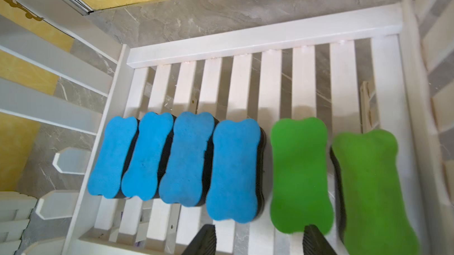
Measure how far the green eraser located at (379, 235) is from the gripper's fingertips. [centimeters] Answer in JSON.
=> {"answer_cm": 6.8}
